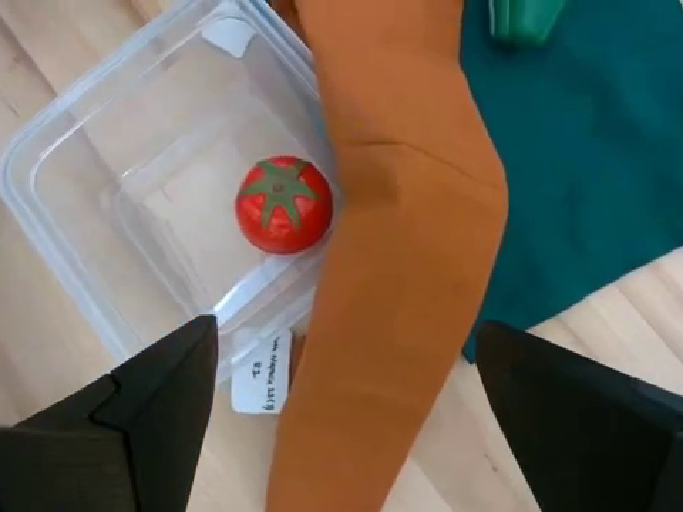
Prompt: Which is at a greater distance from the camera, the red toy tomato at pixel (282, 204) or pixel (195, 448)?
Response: The red toy tomato at pixel (282, 204).

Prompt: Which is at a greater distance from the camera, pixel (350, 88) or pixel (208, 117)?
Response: Pixel (208, 117).

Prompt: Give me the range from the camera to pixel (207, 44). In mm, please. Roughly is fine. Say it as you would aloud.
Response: Three hundred eight millimetres.

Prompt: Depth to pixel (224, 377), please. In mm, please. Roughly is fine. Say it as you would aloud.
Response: Two hundred seventy-six millimetres.

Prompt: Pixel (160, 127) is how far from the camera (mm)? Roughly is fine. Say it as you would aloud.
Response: Three hundred one millimetres.

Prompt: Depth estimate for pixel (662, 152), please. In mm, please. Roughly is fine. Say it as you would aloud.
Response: Two hundred ninety-one millimetres.

